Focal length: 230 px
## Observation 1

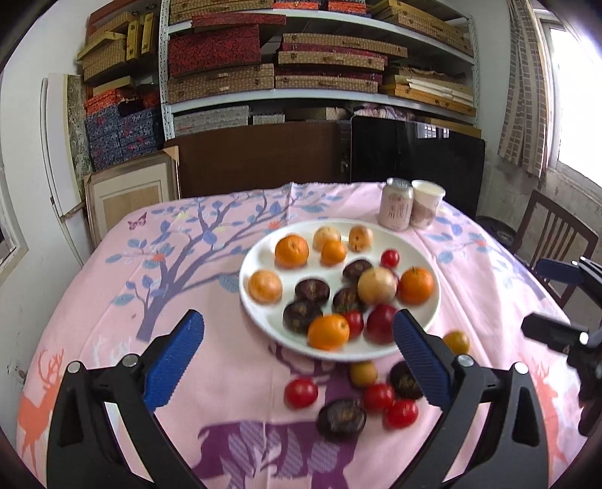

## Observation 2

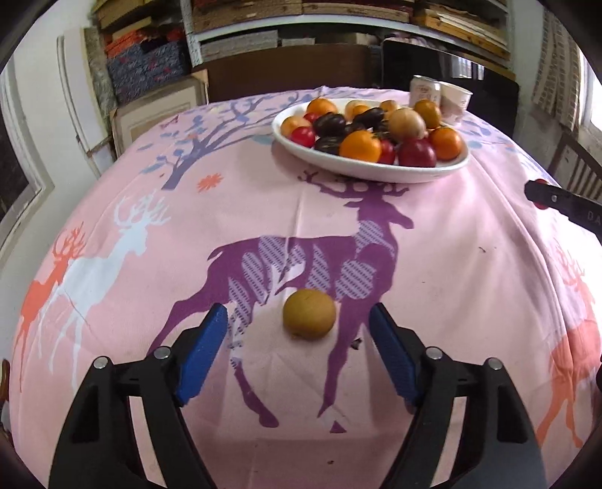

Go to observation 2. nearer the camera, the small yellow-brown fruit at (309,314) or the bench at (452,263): the small yellow-brown fruit
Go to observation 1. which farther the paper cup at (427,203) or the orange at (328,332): the paper cup
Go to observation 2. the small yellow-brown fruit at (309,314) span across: 3 cm
